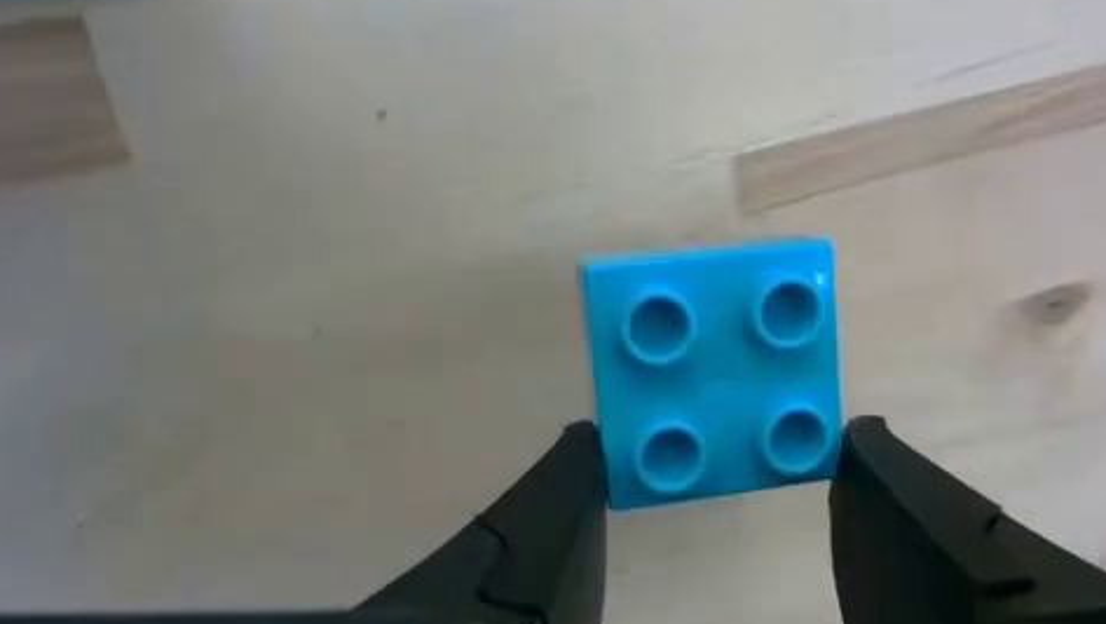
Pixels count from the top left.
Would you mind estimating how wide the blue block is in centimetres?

~3.1 centimeters

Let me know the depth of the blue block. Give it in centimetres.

~9.4 centimeters

